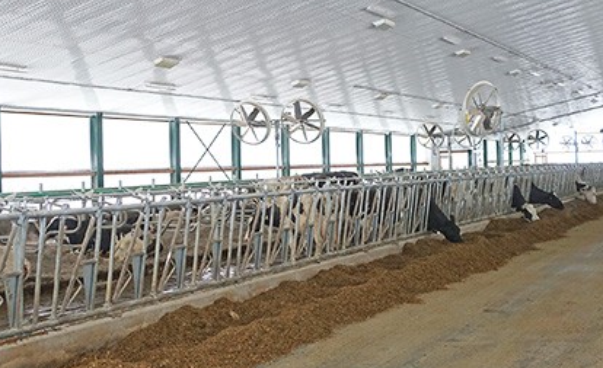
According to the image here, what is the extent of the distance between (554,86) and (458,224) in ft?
61.8

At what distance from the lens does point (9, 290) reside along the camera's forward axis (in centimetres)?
604

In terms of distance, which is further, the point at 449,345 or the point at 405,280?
the point at 405,280

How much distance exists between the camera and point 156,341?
6444 mm

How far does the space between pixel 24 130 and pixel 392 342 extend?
15926 millimetres

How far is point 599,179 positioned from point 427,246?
64.0 ft

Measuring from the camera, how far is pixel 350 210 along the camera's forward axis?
11.1 m

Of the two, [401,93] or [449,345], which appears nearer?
[449,345]

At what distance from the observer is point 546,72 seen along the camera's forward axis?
27.0 meters

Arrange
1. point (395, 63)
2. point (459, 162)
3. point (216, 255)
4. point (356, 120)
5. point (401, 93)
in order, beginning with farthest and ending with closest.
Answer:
point (459, 162) → point (356, 120) → point (401, 93) → point (395, 63) → point (216, 255)

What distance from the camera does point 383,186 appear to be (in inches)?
449

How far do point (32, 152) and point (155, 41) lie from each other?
7554mm

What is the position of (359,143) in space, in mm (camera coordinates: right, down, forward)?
(2631, -1904, 35452)

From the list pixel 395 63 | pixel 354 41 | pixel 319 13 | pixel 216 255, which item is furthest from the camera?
pixel 395 63

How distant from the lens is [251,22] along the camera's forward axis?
1409 centimetres

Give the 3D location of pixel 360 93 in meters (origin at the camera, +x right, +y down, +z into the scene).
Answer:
(1.87, -2.90, 24.44)

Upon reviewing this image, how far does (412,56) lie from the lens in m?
19.9

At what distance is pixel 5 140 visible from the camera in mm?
19481

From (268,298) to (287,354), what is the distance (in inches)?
72.8

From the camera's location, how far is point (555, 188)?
22.3m

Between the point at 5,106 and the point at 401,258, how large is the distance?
40.2 ft

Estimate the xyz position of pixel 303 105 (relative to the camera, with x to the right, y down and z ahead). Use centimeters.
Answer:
(6, -271, 2615)

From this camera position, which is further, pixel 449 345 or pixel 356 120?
pixel 356 120
